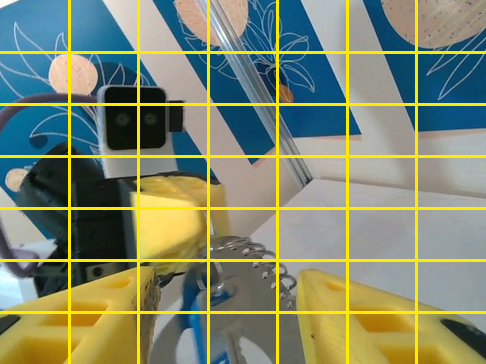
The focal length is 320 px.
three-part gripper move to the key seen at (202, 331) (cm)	left by 1 / down by 4 / forward by 2
